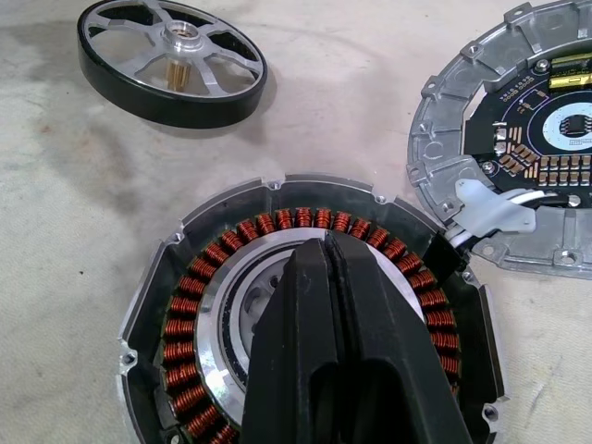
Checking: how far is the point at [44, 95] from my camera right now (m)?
0.182 m
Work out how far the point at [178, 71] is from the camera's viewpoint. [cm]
17.6 cm
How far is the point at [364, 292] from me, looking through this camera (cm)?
6.8 cm
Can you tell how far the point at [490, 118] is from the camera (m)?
0.116 m
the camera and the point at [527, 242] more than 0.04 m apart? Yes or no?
yes
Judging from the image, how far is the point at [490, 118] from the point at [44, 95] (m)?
0.202 m
